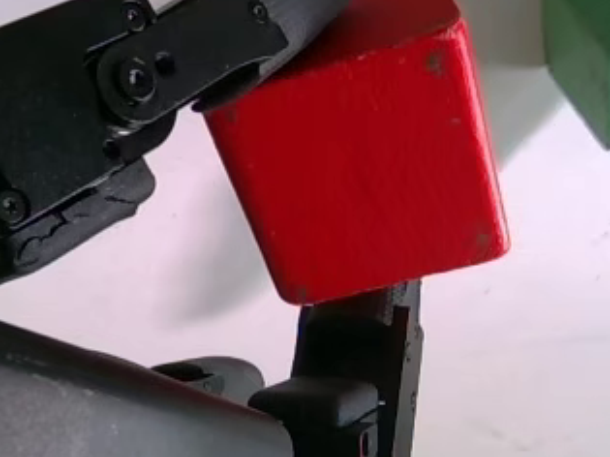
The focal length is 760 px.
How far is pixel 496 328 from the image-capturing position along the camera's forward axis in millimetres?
410

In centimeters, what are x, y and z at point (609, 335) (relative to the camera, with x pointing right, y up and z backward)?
(16.8, -6.0, -43.9)

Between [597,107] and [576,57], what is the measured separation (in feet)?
0.06

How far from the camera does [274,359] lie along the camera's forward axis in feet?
1.26

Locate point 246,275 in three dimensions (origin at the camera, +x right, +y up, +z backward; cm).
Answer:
(-2.6, -2.1, -33.3)

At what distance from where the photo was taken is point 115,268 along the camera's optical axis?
1.004 feet

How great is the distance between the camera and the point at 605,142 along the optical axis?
258 mm

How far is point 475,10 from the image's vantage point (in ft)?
0.85

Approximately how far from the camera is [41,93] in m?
0.09

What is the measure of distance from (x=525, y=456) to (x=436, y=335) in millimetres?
189

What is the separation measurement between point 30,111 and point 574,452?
1.776ft

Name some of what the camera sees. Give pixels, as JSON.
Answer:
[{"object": "red block", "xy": [363, 140]}]

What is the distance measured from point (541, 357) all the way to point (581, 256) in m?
0.09

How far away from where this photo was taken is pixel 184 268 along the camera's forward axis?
0.32 m

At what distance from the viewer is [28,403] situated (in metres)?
0.06
